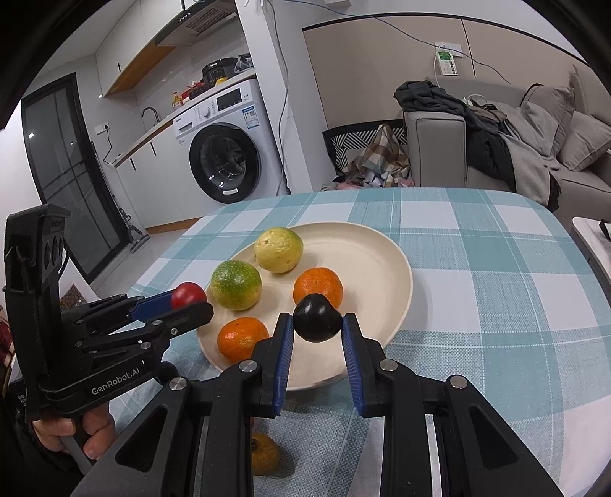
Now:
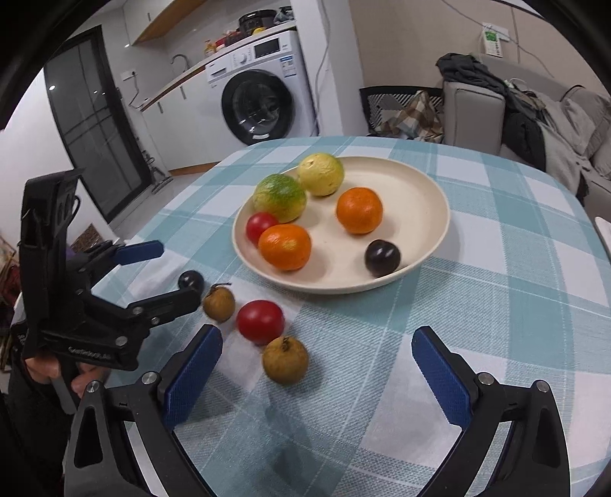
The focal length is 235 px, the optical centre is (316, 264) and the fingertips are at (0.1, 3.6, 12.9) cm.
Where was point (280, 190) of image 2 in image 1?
[230, 281]
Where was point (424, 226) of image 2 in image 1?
[388, 297]
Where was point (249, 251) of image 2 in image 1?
[211, 344]
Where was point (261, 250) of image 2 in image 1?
[220, 348]
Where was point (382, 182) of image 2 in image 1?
[342, 250]
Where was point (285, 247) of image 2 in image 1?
[241, 344]
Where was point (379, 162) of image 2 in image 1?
[339, 226]
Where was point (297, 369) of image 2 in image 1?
[267, 464]
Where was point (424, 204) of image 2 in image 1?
[386, 270]
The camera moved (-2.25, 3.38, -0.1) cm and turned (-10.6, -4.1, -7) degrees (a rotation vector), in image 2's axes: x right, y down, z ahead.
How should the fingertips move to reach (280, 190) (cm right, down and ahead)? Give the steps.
Match in image 1: (230, 281)
Lens distortion: too large to triangulate
Depth ~ 19.7 cm
Right of the camera ~ -3.2 cm
Down from the camera ~ -6.5 cm
From the fingertips = (right, down, depth) - fingertips = (-3.2, -6.5, 19.7) - (0.1, 3.6, 12.9) = (-3.3, -10.1, 6.8) cm
Between the fingers? no
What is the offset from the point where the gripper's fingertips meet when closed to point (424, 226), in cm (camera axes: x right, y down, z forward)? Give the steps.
Match in image 1: (388, 297)
Lens distortion: too large to triangulate
Depth ~ 18.8 cm
Right of the camera ~ 9.5 cm
Down from the camera ~ -3.3 cm
From the fingertips = (right, down, depth) - fingertips = (9.5, -3.3, 18.8) - (0.1, 3.6, 12.9) = (9.4, -6.9, 5.9) cm
Between the fingers? no
